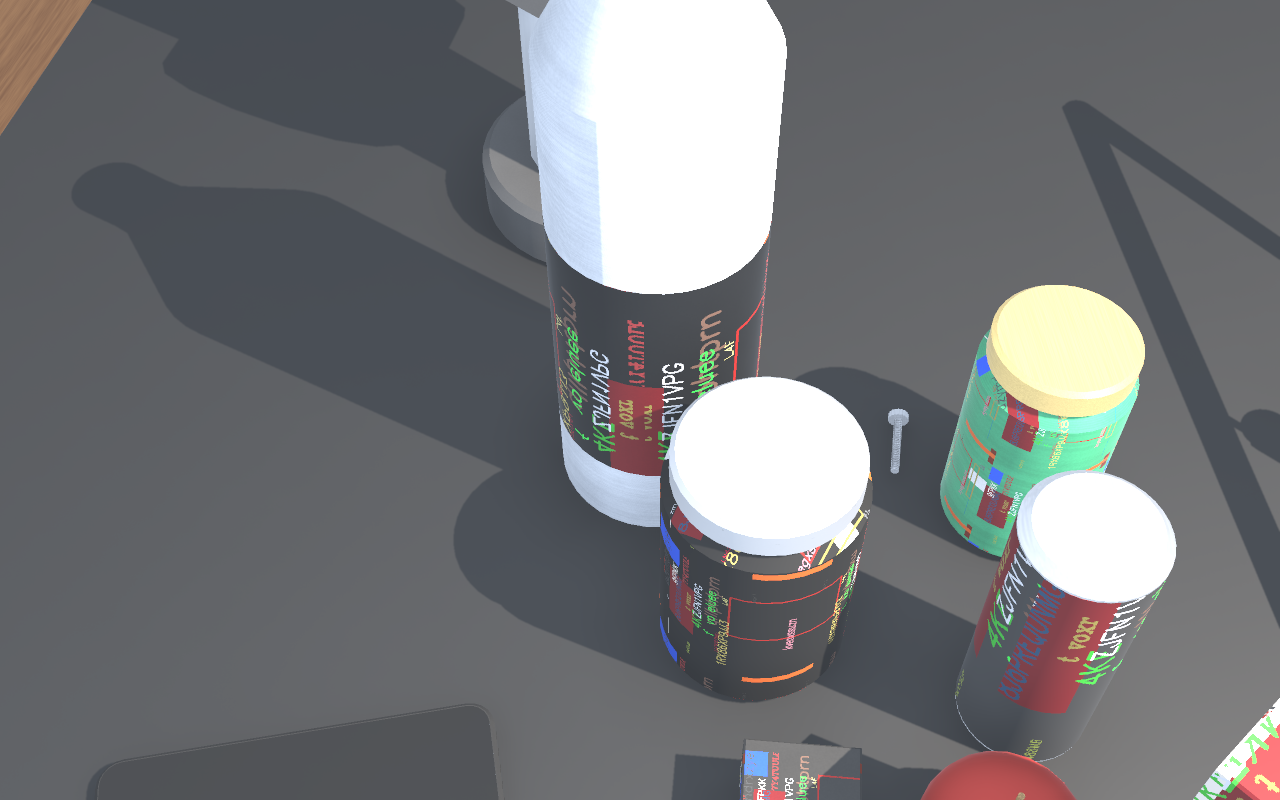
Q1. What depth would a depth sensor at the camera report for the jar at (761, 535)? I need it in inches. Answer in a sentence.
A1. The distance between the lens and the jar at (761, 535) is 19.2 in.

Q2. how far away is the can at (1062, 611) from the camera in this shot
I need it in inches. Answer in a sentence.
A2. Seen from the camera, the can at (1062, 611) lies at a depth of 18.7 in.

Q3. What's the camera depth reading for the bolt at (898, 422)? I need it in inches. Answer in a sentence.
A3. The picture puts the bolt at (898, 422) at a depth of 26.2 in.

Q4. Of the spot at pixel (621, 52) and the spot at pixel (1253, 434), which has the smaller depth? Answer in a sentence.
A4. Between the spot at pixel (1253, 434) and the spot at pixel (621, 52), the nearer to the camera turns out to be the spot at pixel (621, 52).

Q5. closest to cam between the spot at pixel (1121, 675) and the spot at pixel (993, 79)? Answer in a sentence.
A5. In the comparison between the spot at pixel (1121, 675) and the spot at pixel (993, 79), the closer to the camera is the spot at pixel (1121, 675).

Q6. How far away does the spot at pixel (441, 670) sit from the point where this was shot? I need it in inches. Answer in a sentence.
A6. From the lens, the spot at pixel (441, 670) is about 23.4 in away.

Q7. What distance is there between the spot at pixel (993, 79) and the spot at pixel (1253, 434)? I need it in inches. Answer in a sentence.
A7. The distance of the spot at pixel (993, 79) from the spot at pixel (1253, 434) is about 10.8 in.

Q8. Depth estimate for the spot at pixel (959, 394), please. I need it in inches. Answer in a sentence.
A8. In this image, the depth of the spot at pixel (959, 394) is roughly 26.9 in.

